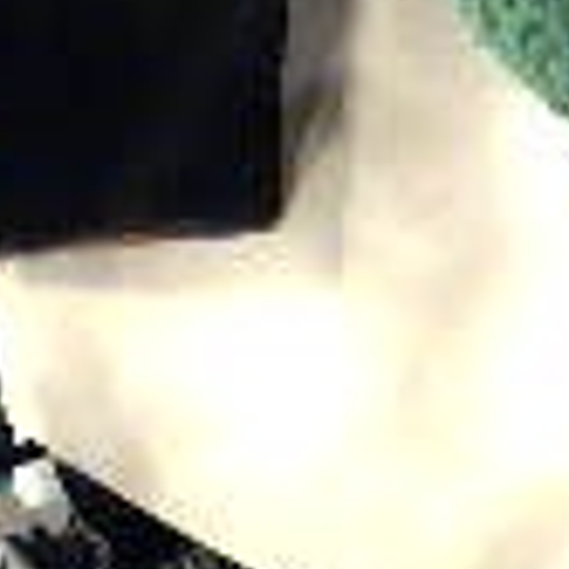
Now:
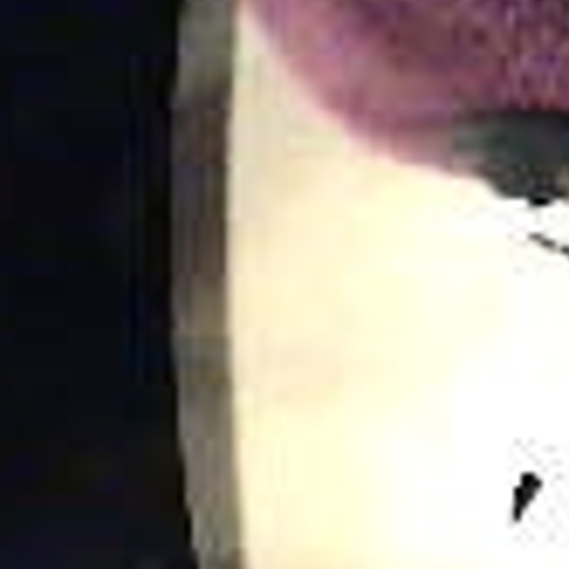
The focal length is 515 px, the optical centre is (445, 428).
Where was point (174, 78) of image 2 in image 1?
out of view
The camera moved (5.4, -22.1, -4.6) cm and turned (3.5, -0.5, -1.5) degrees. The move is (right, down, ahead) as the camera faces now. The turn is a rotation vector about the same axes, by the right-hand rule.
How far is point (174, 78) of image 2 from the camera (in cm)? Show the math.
Match in image 1: out of view, so can't triangulate
Estimated depth ≈ 15.2 cm
